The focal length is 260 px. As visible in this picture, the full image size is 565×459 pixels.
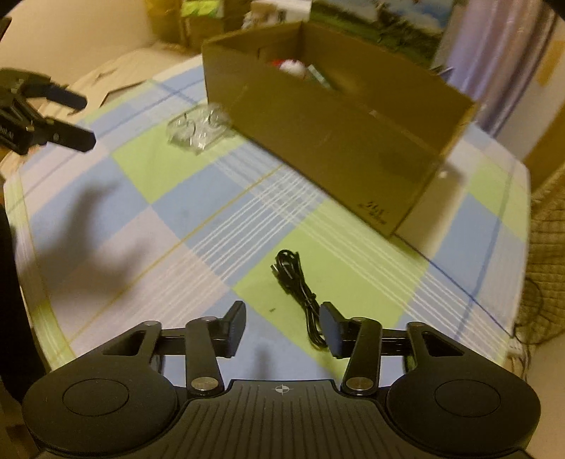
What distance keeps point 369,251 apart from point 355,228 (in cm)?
3.1

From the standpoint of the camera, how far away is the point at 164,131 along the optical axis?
0.36 meters

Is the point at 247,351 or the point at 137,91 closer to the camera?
the point at 247,351

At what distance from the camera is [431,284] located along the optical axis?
266 millimetres

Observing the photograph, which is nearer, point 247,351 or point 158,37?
point 247,351

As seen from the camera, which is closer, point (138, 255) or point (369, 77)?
point (138, 255)

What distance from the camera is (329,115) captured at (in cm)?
22.9

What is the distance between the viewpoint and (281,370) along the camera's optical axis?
0.704 ft

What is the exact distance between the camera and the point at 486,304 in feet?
0.83

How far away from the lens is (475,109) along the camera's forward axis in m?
0.25

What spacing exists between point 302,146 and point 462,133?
179 mm

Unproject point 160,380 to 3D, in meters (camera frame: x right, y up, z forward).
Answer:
(-0.030, -0.034, 0.055)

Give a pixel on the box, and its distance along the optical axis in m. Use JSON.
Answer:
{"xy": [339, 141], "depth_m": 0.245}

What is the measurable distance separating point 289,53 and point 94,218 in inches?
16.76

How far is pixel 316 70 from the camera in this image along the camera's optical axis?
1.347 ft

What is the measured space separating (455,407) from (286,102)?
0.943 feet

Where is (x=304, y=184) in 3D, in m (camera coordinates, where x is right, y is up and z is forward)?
(0.028, 0.073, 0.320)

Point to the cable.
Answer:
(297, 282)

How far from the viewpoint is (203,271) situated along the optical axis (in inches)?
10.06
